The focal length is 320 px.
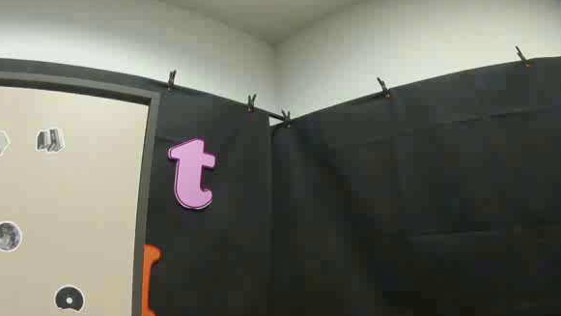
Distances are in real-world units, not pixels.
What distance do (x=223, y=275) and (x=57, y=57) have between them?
1704mm

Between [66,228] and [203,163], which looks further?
[203,163]

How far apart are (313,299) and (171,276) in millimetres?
624

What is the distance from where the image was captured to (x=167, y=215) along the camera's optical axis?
1.168 metres

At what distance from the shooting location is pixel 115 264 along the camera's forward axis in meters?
0.417

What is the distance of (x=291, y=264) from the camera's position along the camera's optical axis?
54.09 inches

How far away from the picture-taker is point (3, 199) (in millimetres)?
320

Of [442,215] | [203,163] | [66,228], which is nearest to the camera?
[66,228]

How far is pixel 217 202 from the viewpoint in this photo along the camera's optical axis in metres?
1.355

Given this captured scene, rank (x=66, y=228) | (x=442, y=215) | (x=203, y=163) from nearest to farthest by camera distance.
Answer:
(x=66, y=228), (x=442, y=215), (x=203, y=163)

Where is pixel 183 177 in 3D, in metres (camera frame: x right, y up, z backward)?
(-0.411, -0.088, -1.279)

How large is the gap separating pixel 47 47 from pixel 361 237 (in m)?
2.037

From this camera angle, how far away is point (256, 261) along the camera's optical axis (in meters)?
1.416

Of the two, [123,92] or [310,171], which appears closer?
[123,92]

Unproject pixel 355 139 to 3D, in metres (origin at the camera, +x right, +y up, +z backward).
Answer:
(0.333, 0.102, -1.345)

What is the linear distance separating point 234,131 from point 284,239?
64.7cm

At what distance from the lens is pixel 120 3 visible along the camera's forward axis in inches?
72.42

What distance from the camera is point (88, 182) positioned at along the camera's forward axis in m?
0.427

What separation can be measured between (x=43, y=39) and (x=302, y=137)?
1676 mm

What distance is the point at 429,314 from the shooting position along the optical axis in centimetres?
85.5

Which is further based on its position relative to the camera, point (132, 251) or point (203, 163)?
point (203, 163)

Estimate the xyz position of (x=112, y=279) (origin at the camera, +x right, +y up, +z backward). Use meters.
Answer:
(-0.266, -0.216, -0.404)

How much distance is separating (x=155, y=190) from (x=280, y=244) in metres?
0.677
